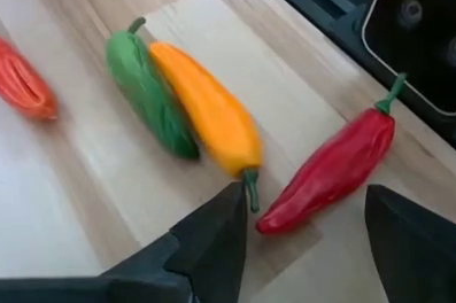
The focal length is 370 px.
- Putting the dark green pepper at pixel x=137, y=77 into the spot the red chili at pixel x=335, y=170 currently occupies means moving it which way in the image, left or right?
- right
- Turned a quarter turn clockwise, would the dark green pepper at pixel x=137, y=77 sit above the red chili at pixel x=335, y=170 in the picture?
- yes
